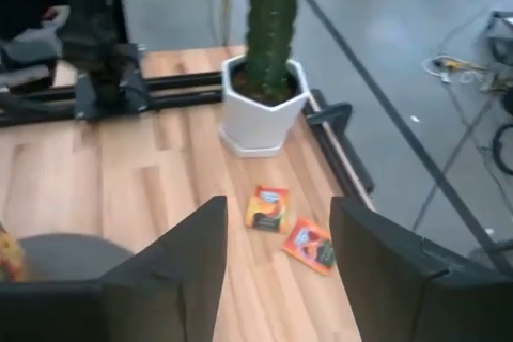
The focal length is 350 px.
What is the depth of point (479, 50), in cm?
256.6
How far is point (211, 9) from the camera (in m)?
2.515
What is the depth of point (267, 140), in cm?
58.4
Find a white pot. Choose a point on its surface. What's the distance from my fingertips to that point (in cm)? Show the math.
Where the fingertips would meet: at (283, 210), depth ≈ 10.9 cm
White pot: at (257, 124), depth ≈ 54.5 cm
Forward = object depth − fingertip depth = 54.5 − 10.9 = 43.6 cm
Right of the fingertips ≈ 0.0 cm
Down from the fingertips ≈ -6.1 cm
Total distance = √(forward² + right² + down²) = √(43.6² + 0.0² + (-6.1)²) = 44.0 cm
